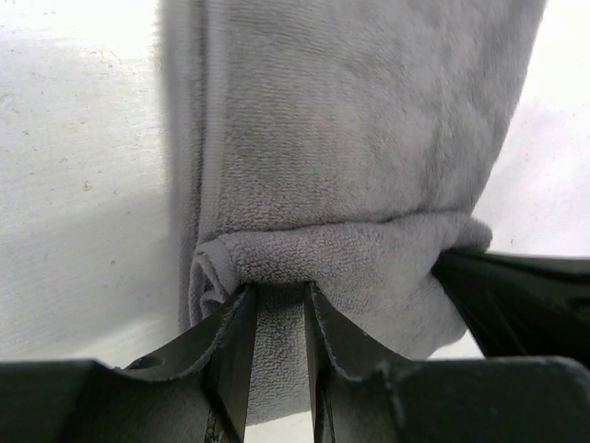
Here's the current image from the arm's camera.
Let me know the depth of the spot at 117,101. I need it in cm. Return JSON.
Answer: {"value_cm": 12}
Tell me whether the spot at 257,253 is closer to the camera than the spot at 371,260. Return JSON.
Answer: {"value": true}
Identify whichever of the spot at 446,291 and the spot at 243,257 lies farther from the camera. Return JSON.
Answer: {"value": "spot at 446,291"}
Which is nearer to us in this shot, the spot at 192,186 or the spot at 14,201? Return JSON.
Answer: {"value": "spot at 14,201"}
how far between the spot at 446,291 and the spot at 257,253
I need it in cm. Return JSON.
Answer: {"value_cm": 13}
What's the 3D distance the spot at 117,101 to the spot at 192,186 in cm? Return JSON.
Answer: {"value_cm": 4}
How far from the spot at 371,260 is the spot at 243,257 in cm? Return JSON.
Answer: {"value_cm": 6}
